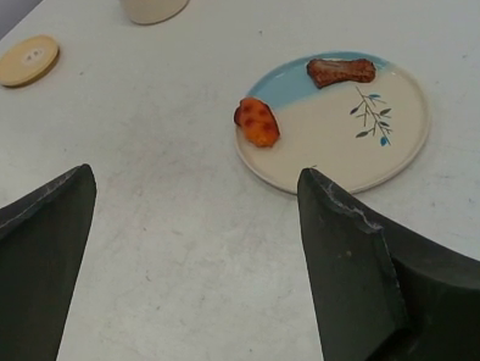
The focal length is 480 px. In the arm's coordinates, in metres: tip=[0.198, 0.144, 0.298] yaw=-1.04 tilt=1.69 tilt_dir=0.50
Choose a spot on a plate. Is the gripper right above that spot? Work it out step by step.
Plate: pixel (358, 132)
Spot straight below the gripper: below the picture
Error right in the picture ≈ 0.082 m
Error up in the picture ≈ 0.260 m
Picture right, in the arm's axes = (cos(yaw), sin(yaw)) = (cos(-1.04), sin(-1.04)) = (0.506, -0.862)
Picture up, in the arm's axes = (-sin(yaw), cos(yaw)) = (0.862, 0.506)
Move = error right × picture right + error up × picture up = 0.082 × (0.506, -0.862) + 0.260 × (0.862, 0.506) = (0.266, 0.061) m
Goal = tip + move = (0.198, 0.144) + (0.266, 0.061) = (0.464, 0.205) m
Distance to move = √(0.266² + 0.061²) = 0.273 m
Lined up (within 0.02 m)? 0.273 ≥ 0.02, so no
